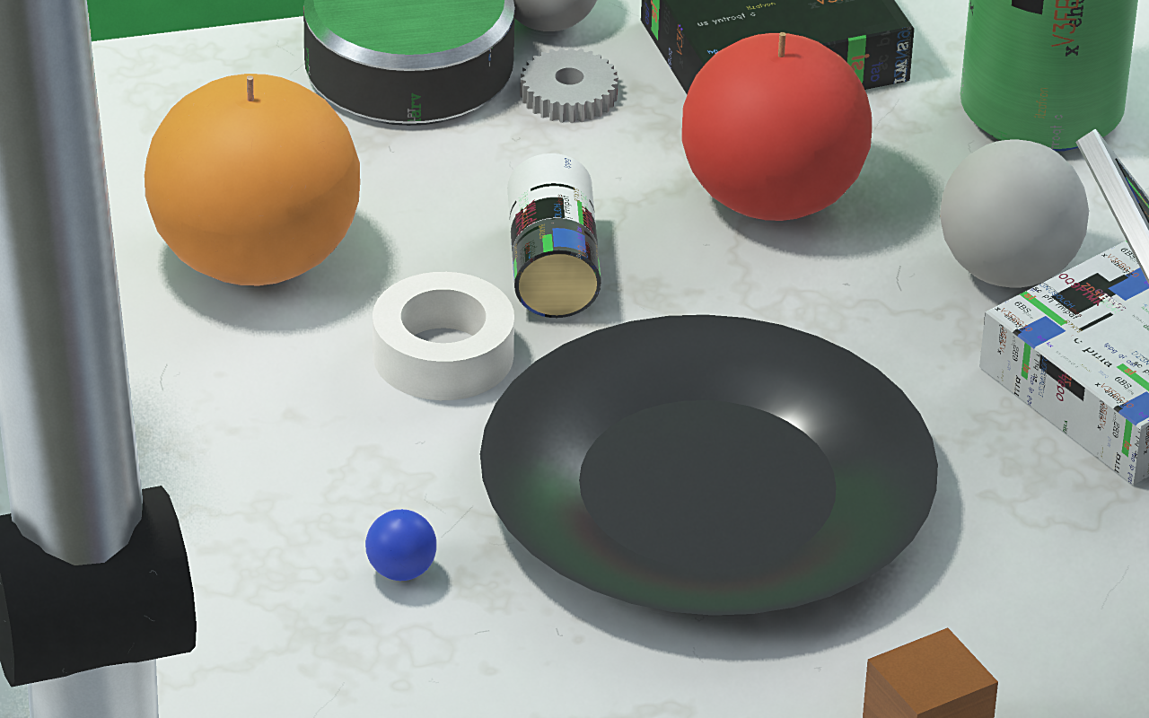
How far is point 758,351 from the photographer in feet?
5.68

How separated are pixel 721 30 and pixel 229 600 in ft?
1.19

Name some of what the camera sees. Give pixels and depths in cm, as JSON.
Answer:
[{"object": "gear", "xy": [569, 85], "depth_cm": 186.4}]

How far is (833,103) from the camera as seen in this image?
177.5 cm

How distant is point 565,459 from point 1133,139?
1.018 feet

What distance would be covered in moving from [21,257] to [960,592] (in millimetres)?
417

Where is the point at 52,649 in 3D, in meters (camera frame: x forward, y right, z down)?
(1.430, -0.161, 0.090)

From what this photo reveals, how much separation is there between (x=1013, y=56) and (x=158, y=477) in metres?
0.39

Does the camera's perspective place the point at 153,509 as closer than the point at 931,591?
Yes

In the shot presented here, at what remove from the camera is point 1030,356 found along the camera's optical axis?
1717mm

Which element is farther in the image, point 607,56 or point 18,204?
point 607,56

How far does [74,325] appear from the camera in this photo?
1.40m

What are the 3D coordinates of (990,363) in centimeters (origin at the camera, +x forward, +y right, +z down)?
(174.0, 15.6, 0.2)

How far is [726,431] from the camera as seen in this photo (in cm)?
171.0

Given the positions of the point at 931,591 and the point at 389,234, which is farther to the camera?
the point at 389,234

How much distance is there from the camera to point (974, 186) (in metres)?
1.75

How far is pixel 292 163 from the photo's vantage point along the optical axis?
1.73 m

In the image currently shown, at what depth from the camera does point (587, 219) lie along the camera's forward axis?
1767mm
